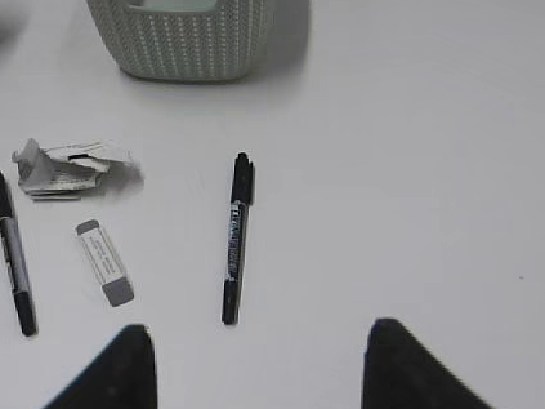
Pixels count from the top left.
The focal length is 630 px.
**How far ahead of the fingertips, along the gripper's axis, is the waste paper at x=67, y=169? Roughly is fine. Don't use digits.**
three hundred twenty-seven millimetres

**Which way is the waste paper at x=67, y=169, left or right of the gripper jaws?**
left

